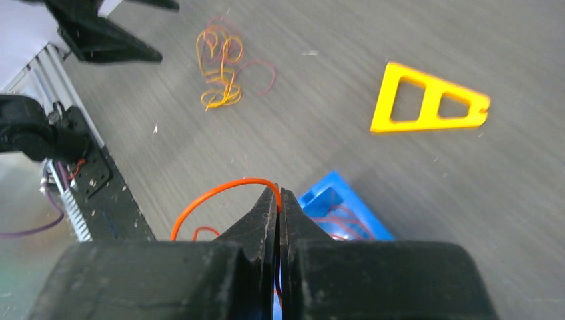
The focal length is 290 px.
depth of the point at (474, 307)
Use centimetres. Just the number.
3.0
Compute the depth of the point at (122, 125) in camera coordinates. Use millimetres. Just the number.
533
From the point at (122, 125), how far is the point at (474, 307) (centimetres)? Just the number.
60.2
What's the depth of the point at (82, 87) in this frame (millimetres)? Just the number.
591
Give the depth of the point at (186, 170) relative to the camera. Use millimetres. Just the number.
466
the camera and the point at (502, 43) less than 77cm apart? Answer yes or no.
Yes.
